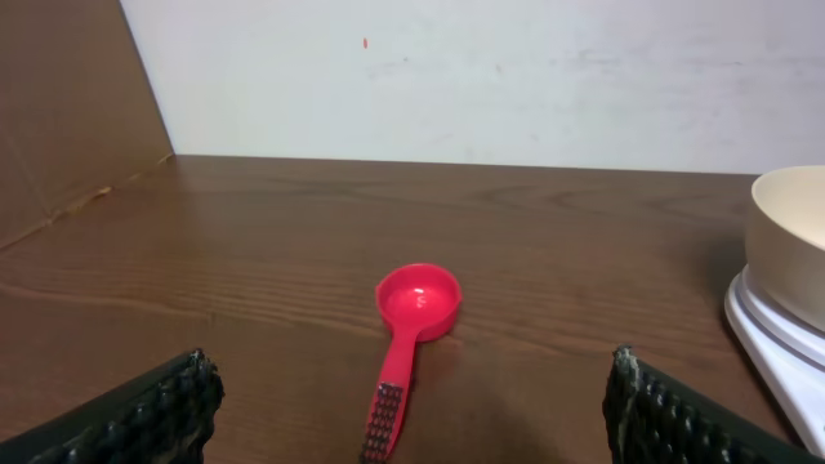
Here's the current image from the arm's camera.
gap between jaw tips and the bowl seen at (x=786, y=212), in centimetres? 37.5 centimeters
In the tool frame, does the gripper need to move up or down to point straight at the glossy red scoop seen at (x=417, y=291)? down
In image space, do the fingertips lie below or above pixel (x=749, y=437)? above
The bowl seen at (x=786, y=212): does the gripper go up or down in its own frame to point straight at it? down
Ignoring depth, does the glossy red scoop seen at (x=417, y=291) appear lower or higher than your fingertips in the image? higher
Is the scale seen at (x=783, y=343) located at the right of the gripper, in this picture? yes
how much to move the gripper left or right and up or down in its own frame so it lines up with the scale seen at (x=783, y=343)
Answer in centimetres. right 24.1 centimeters / down 11.3 centimeters
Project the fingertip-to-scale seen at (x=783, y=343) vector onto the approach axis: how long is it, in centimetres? 14.2 centimeters
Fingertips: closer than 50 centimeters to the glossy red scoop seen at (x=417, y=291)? yes
